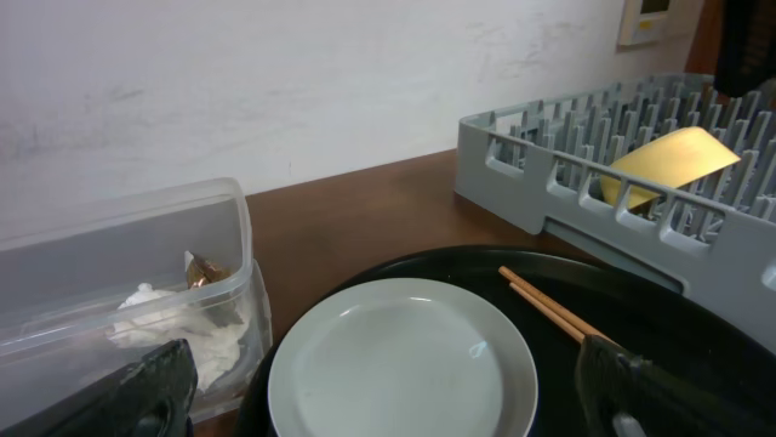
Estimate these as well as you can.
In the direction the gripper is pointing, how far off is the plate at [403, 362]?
approx. 15.5 centimeters
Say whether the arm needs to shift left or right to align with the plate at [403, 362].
right
